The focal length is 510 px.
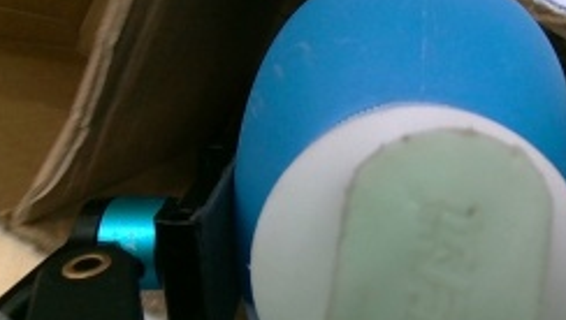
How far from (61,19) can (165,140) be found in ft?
0.402

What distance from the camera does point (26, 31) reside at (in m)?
0.240

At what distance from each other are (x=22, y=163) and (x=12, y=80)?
0.065 meters

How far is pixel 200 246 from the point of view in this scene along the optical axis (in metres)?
0.078

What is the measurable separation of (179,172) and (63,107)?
0.046m

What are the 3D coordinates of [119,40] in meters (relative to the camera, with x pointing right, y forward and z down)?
(-0.033, 0.106, -0.024)

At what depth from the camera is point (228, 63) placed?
0.674ft

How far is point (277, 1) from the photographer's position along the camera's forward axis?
233 mm

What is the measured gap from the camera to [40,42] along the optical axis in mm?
252

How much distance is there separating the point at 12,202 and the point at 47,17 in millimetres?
156

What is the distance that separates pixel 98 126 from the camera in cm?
11.7

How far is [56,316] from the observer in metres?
0.065

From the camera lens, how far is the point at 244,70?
0.242m

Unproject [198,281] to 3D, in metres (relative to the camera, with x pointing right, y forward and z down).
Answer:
(-0.013, 0.080, 0.019)

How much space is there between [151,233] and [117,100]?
48mm

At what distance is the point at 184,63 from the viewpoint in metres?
0.154

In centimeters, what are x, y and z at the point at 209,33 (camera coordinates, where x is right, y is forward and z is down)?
(-2.3, 16.4, -4.0)
